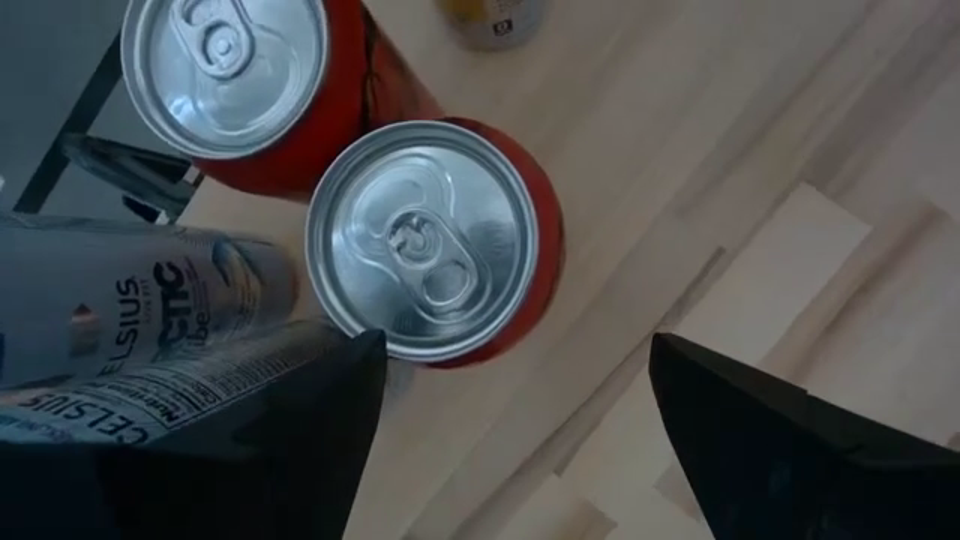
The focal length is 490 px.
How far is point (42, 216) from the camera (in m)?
0.14
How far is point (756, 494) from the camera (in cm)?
7.4
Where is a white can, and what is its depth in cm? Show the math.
Position in the image: (501, 29)
Edges: (452, 24), (539, 24)
Size in the image = 539 - 452 = 87 px
True size ~ 3.9 cm
Depth = focal length * true size / size in the image = 490 * 3.9 / 87 = 22.0 cm
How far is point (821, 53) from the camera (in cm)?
24.5
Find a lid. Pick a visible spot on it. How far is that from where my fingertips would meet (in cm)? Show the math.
Where the fingertips would meet: pixel (528, 359), depth ~ 11.0 cm
Lid: pixel (422, 222), depth ~ 10.8 cm
Ahead = object depth - fingertip depth = 10.8 - 11.0 = -0.2 cm
Right of the fingertips ~ -2.4 cm
Down from the fingertips ~ -3.1 cm
Total distance = sqrt(ahead**2 + right**2 + down**2) = sqrt((-0.2)**2 + (-2.4)**2 + (-3.1)**2) = 3.9 cm
